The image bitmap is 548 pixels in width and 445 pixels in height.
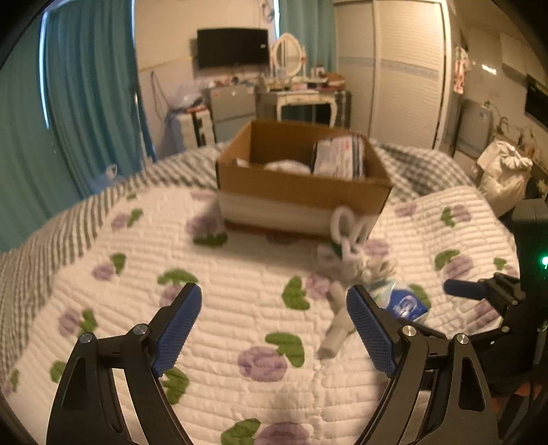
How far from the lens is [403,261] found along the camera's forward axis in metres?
0.261

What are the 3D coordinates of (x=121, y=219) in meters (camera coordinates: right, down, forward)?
(-0.260, -0.017, 0.297)

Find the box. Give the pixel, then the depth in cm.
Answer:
(301, 187), 22.9 cm

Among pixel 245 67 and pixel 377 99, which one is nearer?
pixel 245 67

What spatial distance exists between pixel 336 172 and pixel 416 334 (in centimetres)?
26.6

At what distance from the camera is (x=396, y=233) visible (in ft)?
0.982

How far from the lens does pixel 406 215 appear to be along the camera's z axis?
1.042ft

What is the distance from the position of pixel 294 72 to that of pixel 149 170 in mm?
2129

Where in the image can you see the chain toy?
[335, 229]

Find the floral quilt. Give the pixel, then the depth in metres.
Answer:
(223,308), 0.212 metres

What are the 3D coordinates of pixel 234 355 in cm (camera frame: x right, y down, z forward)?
(-3.6, 12.2, 17.8)

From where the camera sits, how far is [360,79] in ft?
5.996

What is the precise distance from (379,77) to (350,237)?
2.385 m

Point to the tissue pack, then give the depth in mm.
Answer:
(404, 303), 174 mm

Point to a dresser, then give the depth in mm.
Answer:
[301,99], 1686 mm

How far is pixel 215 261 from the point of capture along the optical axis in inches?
10.05

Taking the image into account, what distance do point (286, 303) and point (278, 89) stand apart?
1.991m

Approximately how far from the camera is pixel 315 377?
0.160m

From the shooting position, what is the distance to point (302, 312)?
0.709ft

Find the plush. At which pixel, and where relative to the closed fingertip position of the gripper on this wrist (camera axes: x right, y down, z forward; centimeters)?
(337, 330), offset (6.7, 6.8, 6.0)

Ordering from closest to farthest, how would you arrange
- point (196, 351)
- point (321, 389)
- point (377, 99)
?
point (321, 389), point (196, 351), point (377, 99)

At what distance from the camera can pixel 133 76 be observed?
1.202 metres

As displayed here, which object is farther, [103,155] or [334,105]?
[334,105]
